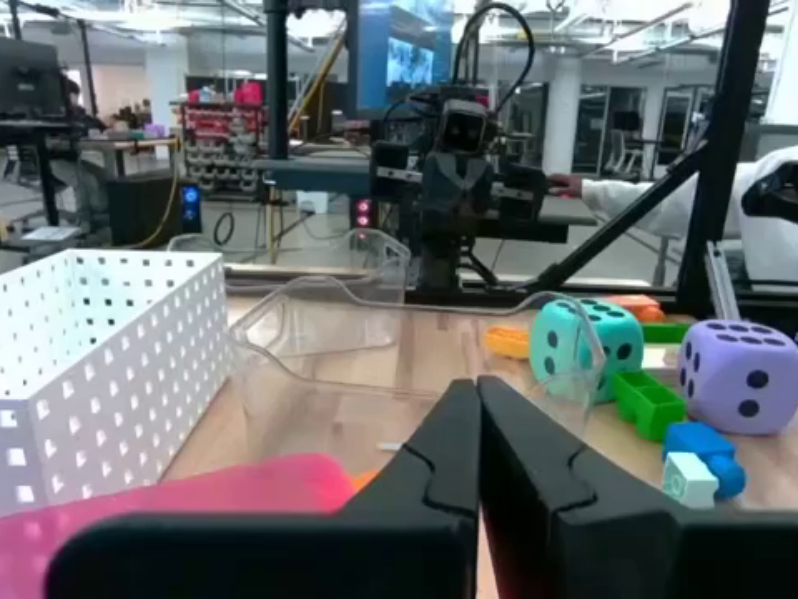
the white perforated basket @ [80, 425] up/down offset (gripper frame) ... down 9.9 centimeters
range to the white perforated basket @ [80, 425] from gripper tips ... 26.0 centimeters
